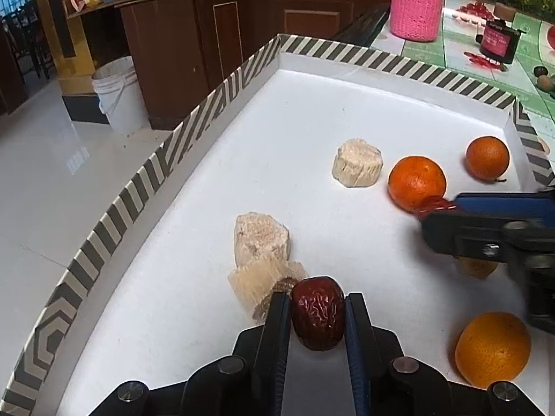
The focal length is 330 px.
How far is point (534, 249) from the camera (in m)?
0.08
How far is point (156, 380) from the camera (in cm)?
11.3
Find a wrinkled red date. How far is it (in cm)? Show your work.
Pixel: (317, 312)
Opposite edges: (316, 277), (319, 350)
Size in the image = √((319 - 316)² + (350 - 277)²) = 73 px
True size ≈ 2.7 cm
Depth = focal length × true size / size in the image = 330 × 2.7 / 73 = 12.2 cm
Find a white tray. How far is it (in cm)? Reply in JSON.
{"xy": [190, 143], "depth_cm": 17.3}
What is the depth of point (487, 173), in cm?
19.7
